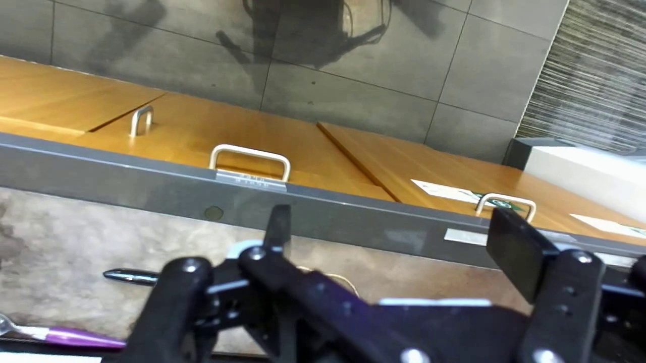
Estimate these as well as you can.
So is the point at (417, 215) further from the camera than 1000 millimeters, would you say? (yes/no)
No.
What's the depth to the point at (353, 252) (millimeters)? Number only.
438
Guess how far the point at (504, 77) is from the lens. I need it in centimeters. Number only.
138.0
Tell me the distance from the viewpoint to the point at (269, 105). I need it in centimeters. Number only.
123.0
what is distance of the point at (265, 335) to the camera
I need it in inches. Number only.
4.3
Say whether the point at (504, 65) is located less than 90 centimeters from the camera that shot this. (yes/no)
No.
